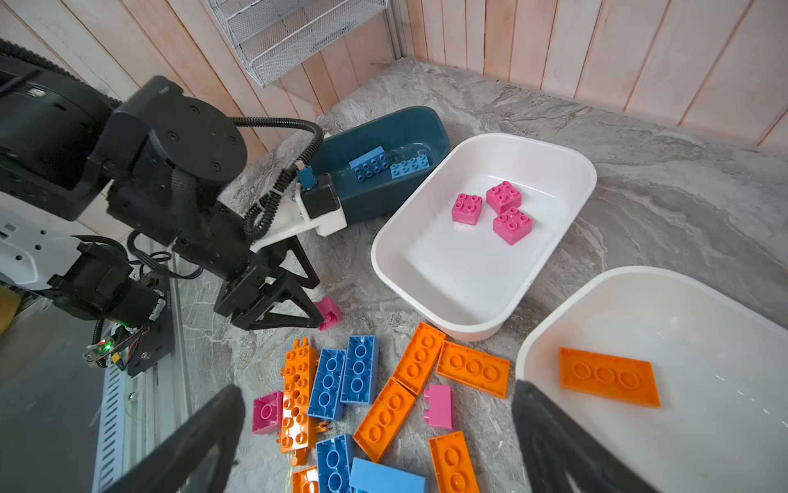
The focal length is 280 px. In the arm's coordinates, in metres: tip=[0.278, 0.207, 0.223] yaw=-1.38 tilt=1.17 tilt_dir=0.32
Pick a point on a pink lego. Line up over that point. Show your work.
Pink lego: at (439, 416)
Where the gripper would land: (440, 446)
Offset right in the picture ~ 0.005 m
Offset up in the picture ~ 0.018 m
Picture right, in the arm's axes = (cos(yaw), sin(yaw)) = (cos(-1.38), sin(-1.38)) = (0.190, -0.982)
Picture up, in the arm's axes = (-sin(yaw), cos(yaw)) = (0.982, 0.190)
Move = offset right * picture right + offset up * picture up = 0.005 * (0.190, -0.982) + 0.018 * (0.982, 0.190) = (0.019, -0.001) m
Target = tip + move = (0.278, 0.207) + (0.019, -0.001) = (0.297, 0.206) m
Length of the move = sqrt(0.019**2 + (-0.001)**2) = 0.019 m
Lined up to begin with (within 0.02 m)? 0.019 < 0.02, so yes
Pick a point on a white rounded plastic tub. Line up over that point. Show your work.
White rounded plastic tub: at (447, 264)
Where the gripper would land: (440, 446)
Offset right in the picture ~ 0.036 m
Offset up in the picture ~ 0.177 m
Picture right, in the arm's axes = (cos(yaw), sin(yaw)) = (cos(-1.38), sin(-1.38)) = (0.190, -0.982)
Picture up, in the arm's axes = (-sin(yaw), cos(yaw)) = (0.982, 0.190)
Move = offset right * picture right + offset up * picture up = 0.036 * (0.190, -0.982) + 0.177 * (0.982, 0.190) = (0.181, -0.002) m
Target = tip + move = (0.278, 0.207) + (0.181, -0.002) = (0.459, 0.205) m
Length of the move = sqrt(0.181**2 + (-0.002)**2) = 0.181 m
Lined up to begin with (within 0.02 m)? 0.181 >= 0.02, so no
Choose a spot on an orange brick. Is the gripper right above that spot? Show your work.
Orange brick: at (422, 351)
Where the gripper would land: (440, 446)
Offset right in the picture ~ -0.007 m
Offset up in the picture ~ 0.077 m
Picture right, in the arm's axes = (cos(yaw), sin(yaw)) = (cos(-1.38), sin(-1.38)) = (0.190, -0.982)
Picture up, in the arm's axes = (-sin(yaw), cos(yaw)) = (0.982, 0.190)
Move = offset right * picture right + offset up * picture up = -0.007 * (0.190, -0.982) + 0.077 * (0.982, 0.190) = (0.074, 0.022) m
Target = tip + move = (0.278, 0.207) + (0.074, 0.022) = (0.352, 0.229) m
Length of the move = sqrt(0.074**2 + 0.022**2) = 0.077 m
Lined up (within 0.02 m)? 0.077 >= 0.02, so no
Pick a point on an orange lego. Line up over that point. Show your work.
Orange lego: at (619, 378)
Where the gripper would land: (440, 446)
Offset right in the picture ~ 0.154 m
Offset up in the picture ~ 0.037 m
Picture right, in the arm's axes = (cos(yaw), sin(yaw)) = (cos(-1.38), sin(-1.38)) = (0.190, -0.982)
Picture up, in the arm's axes = (-sin(yaw), cos(yaw)) = (0.982, 0.190)
Move = offset right * picture right + offset up * picture up = 0.154 * (0.190, -0.982) + 0.037 * (0.982, 0.190) = (0.066, -0.144) m
Target = tip + move = (0.278, 0.207) + (0.066, -0.144) = (0.344, 0.063) m
Length of the move = sqrt(0.066**2 + (-0.144)**2) = 0.158 m
Lined up to begin with (within 0.02 m)? 0.158 >= 0.02, so no
